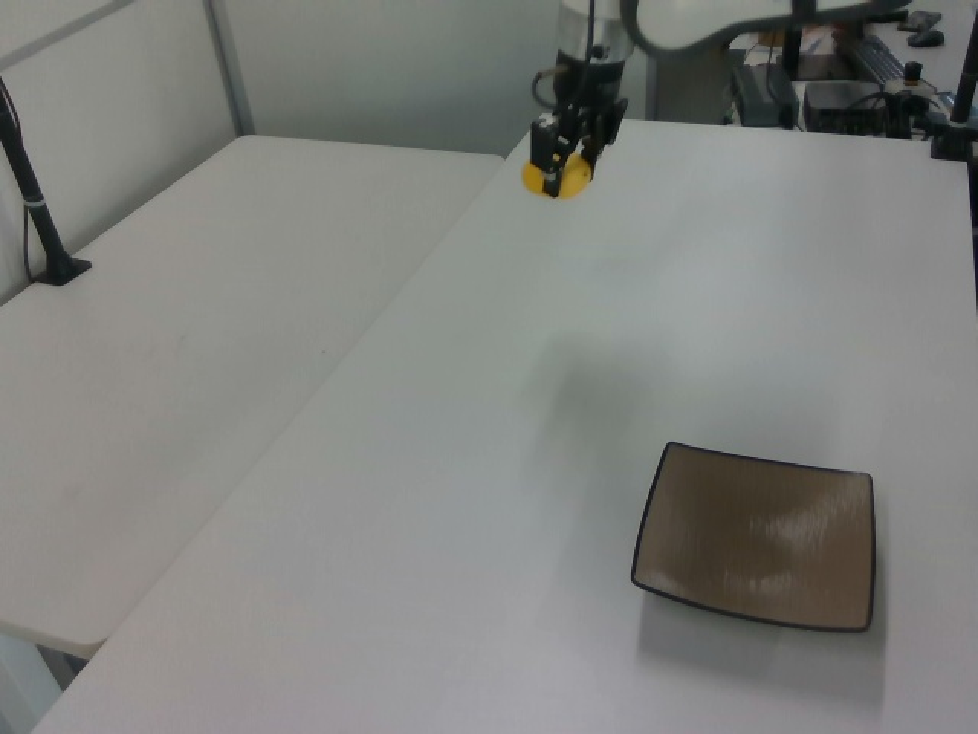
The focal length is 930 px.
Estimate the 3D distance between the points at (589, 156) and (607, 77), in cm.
14.0
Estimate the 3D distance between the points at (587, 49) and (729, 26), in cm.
17.9
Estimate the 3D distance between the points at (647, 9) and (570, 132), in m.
0.23
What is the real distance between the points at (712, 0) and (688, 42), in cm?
4.1
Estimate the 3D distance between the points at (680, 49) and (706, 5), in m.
0.05
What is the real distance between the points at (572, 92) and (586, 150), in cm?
12.2
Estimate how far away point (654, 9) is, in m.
0.84
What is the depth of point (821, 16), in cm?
82.3
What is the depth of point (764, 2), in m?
0.82
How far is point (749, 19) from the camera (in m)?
0.83
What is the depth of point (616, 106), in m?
1.10
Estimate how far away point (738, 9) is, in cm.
83.1
